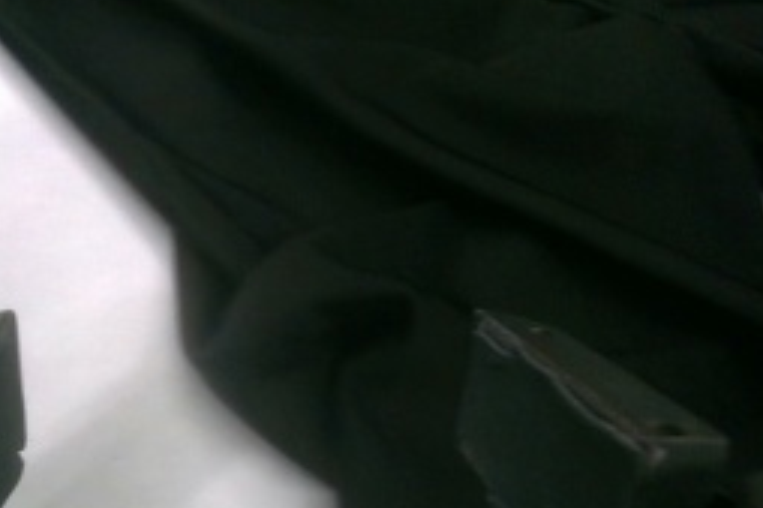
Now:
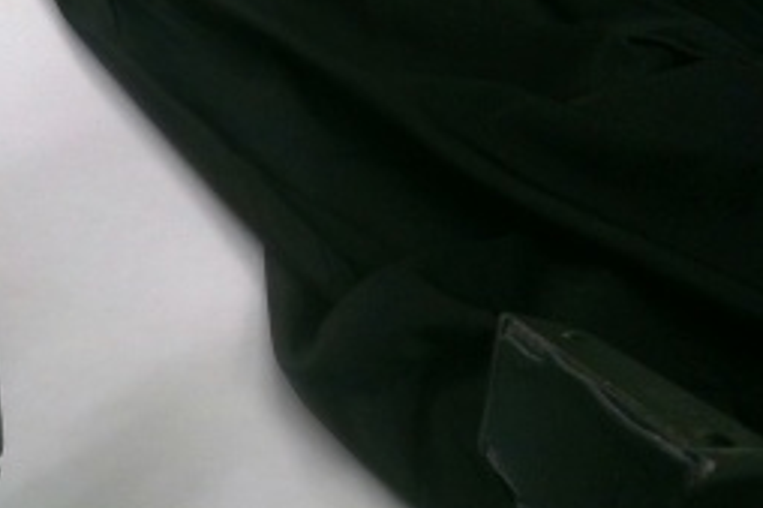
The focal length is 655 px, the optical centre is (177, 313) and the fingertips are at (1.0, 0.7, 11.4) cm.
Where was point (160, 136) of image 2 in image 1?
[61, 116]
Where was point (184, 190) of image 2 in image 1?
[88, 173]
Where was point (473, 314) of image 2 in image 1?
[375, 284]
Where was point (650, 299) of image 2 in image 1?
[567, 260]
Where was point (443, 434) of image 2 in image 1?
[356, 411]
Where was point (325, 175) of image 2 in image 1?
[235, 150]
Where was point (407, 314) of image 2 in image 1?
[311, 288]
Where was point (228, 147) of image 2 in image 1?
[132, 125]
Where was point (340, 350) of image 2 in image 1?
[248, 330]
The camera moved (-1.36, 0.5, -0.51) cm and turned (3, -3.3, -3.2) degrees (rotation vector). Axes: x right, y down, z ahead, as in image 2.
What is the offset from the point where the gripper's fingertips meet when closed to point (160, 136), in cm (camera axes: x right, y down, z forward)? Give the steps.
In image 1: (61, 116)
Lens distortion: small
Corrected for the turn = (61, 116) rotated by (-3, 3.3, 3.2) degrees = (111, 149)
Disparity in x = 111 − 160 = -49 px
Pixels from centre = 111 − 177 = -66 px
Depth = (focal length × move right − pixels from centre × move ahead) ÷ disparity = (655 × (-1.36) − (-66) × (-0.51)) ÷ (-49) = (-890.8 − 33.66) ÷ (-49) = -924.46 ÷ (-49) = 18.9 cm
Right of the camera = (x − centre x) × depth ÷ focal length = (160 − 177) × 18.9 ÷ 655 = -0.5 cm
Down from the camera = (y − centre y) × depth ÷ focal length = (136 − 313) × 18.9 ÷ 655 = -5.1 cm
Offset = (right, down, depth) − fingertips = (-0.5, -5.1, 18.9) − (1.0, 0.7, 11.4) = (-1.5, -5.8, 7.5) cm
Is that point where the fingertips would close? no
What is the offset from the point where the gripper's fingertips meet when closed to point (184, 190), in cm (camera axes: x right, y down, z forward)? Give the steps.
In image 1: (88, 173)
Lens distortion: small
Corrected for the turn = (88, 173) rotated by (-3, 3.3, 3.2) degrees = (134, 206)
Disparity in x = 134 − 184 = -50 px
Pixels from centre = 134 − 177 = -43 px
Depth = (focal length × move right − pixels from centre × move ahead) ÷ disparity = (655 × (-1.36) − (-43) × (-0.51)) ÷ (-50) = (-890.8 − 21.93) ÷ (-50) = -912.73 ÷ (-50) = 18.3 cm
Right of the camera = (x − centre x) × depth ÷ focal length = (184 − 177) × 18.3 ÷ 655 = 0.2 cm
Down from the camera = (y − centre y) × depth ÷ focal length = (190 − 313) × 18.3 ÷ 655 = -3.4 cm
Offset = (right, down, depth) − fingertips = (0.2, -3.4, 18.3) − (1.0, 0.7, 11.4) = (-0.8, -4.1, 6.9) cm
Is that point where the fingertips would close? no
